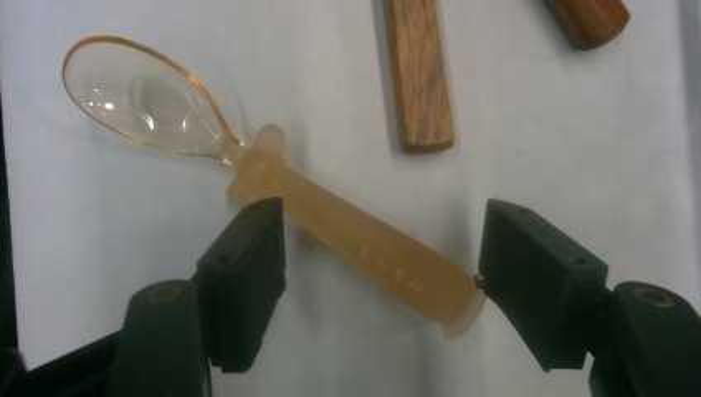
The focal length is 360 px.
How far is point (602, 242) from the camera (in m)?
0.12
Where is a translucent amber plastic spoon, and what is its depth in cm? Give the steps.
Pixel: (133, 88)
Opposite edges: (69, 50), (482, 303)
Apparent size = √((482 − 69)² + (303 − 50)²) = 484 px
Real size ≈ 14.2 cm
Depth = focal length × real size / apparent size = 360 × 14.2 / 484 = 10.6 cm
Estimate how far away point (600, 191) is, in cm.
11.7
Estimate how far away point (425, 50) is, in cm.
10.4
